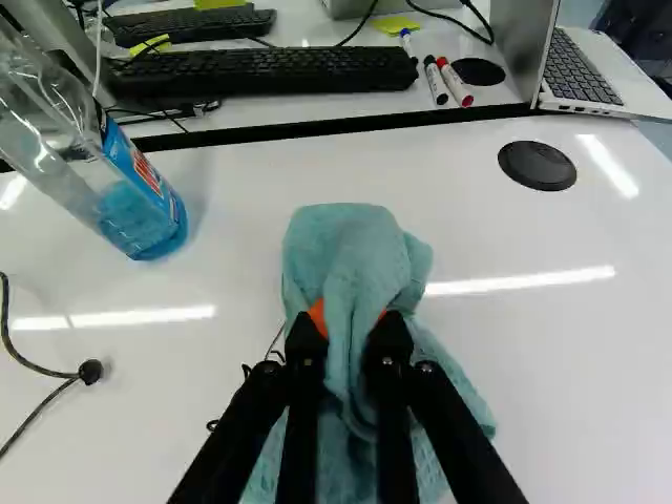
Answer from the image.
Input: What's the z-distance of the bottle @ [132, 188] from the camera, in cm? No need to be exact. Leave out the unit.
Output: 20
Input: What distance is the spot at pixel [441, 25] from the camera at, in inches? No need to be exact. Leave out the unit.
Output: 20
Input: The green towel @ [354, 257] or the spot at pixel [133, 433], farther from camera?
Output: spot at pixel [133, 433]
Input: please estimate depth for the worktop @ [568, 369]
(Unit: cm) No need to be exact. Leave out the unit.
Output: 19
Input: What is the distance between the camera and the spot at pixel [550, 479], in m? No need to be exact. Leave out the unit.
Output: 0.16
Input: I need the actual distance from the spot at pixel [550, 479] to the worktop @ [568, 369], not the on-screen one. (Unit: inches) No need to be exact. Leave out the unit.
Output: 3
